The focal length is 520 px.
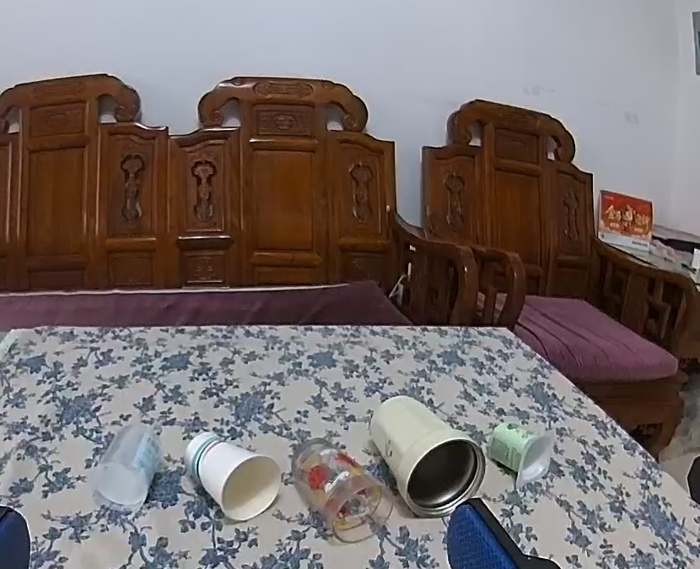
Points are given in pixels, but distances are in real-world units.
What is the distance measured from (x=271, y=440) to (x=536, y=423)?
38.4 centimetres

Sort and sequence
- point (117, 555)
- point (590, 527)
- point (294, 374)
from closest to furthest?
point (117, 555) → point (590, 527) → point (294, 374)

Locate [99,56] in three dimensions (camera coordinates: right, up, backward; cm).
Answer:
(-74.3, 76.0, -140.2)

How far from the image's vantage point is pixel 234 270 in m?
1.537

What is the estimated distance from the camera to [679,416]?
1355mm

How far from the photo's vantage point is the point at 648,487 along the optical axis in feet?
1.858

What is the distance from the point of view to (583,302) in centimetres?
173.3

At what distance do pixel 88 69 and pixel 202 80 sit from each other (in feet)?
1.226

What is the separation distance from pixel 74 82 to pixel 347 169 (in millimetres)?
902

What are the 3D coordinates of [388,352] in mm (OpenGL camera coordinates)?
(67, -114, -883)

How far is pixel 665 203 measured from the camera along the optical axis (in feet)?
6.262

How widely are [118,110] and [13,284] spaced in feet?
2.104

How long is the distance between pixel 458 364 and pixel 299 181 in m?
0.905

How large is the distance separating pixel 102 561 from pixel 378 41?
1.644 meters

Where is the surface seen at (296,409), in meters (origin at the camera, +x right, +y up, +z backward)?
(-0.069, -0.164, -0.670)

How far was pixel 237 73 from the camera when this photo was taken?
1.523 meters

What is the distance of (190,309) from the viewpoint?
132.0cm

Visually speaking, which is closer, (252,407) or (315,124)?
(252,407)

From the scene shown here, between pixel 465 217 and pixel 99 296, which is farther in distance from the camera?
pixel 465 217

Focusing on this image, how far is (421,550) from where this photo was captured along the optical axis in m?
0.443

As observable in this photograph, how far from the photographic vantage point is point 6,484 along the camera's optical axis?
428 millimetres

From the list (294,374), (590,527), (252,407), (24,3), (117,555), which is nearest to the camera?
(117,555)

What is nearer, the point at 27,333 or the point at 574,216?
the point at 27,333
